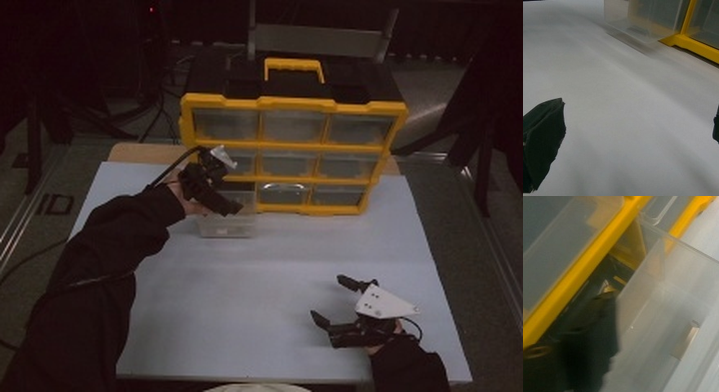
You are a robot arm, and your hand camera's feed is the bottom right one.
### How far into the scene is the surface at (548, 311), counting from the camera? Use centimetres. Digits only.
12.9

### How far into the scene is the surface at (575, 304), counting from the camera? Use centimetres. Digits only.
23.6

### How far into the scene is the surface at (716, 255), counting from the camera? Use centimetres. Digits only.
24.1

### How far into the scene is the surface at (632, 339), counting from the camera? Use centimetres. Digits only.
22.9

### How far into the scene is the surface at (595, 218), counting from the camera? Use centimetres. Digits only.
13.5

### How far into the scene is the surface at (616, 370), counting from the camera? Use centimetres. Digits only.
22.3

